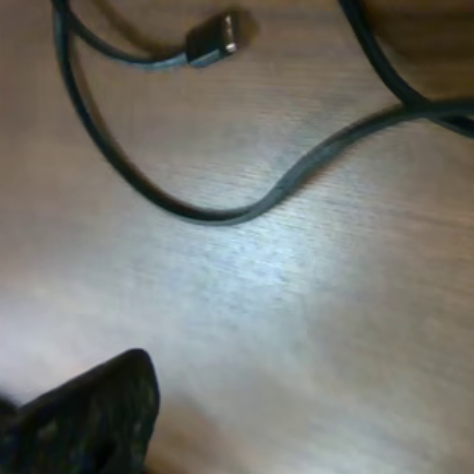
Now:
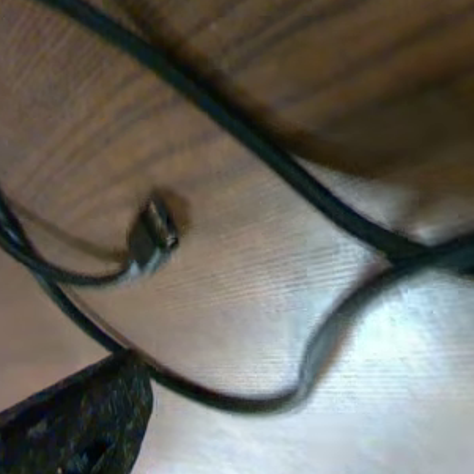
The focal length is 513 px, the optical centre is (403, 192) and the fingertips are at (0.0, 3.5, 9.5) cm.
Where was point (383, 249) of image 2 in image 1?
[402, 98]
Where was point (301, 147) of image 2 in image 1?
[378, 23]
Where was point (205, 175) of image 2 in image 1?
[288, 14]
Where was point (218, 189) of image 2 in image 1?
[290, 28]
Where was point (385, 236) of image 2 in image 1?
[407, 91]
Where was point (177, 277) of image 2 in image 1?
[205, 86]
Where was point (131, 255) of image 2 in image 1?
[181, 49]
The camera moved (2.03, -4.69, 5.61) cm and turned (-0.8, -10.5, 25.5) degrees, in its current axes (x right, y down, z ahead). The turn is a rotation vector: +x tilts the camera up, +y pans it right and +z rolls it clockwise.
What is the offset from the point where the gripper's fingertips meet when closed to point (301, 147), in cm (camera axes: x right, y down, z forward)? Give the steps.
In image 1: (378, 23)
Lens distortion: small
Without the rotation = (378, 23) rotated by (0.8, 10.5, -25.5) degrees = (397, 23)
Parallax in y = 23 − 147 = -124 px
Pixels from centre = 23 − 192 = -169 px
Depth = (focal length × move down − pixels from centre × move ahead) / parallax = (513 × (-4.69) − (-169) × 5.61) / (-124) = (-2405.97 − (-948.09)) / (-124) = -1457.88 / (-124) = 11.8 cm
Right of the camera = (x − centre x) × depth / focal length = (301 − 403) × 11.8 / 513 = -2.3 cm
Down from the camera = (y − centre y) × depth / focal length = (147 − 192) × 11.8 / 513 = -1.0 cm
From the fingertips = (right, down, depth) − fingertips = (-2.3, -1.0, 11.8) − (0.0, 3.5, 9.5) = (-2.3, -4.5, 2.3) cm
Is that point where the fingertips would close? no
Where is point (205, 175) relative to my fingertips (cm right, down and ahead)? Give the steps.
In image 1: (288, 14)
Lens distortion: small
Without the rotation = (288, 14) rotated by (0.8, 10.5, -25.5) degrees = (316, 57)
Parallax in y = 57 − 175 = -118 px
Pixels from centre = 57 − 192 = -135 px
Depth = (focal length × move down − pixels from centre × move ahead) / parallax = (513 × (-4.69) − (-135) × 5.61) / (-118) = (-2405.97 − (-757.35)) / (-118) = -1648.62 / (-118) = 14.0 cm
Right of the camera = (x − centre x) × depth / focal length = (205 − 403) × 14.0 / 513 = -5.4 cm
Down from the camera = (y − centre y) × depth / focal length = (175 − 192) × 14.0 / 513 = -0.5 cm
From the fingertips = (right, down, depth) − fingertips = (-5.4, -0.5, 14.0) − (0.0, 3.5, 9.5) = (-5.4, -4.0, 4.5) cm
Is that point where the fingertips would close? no
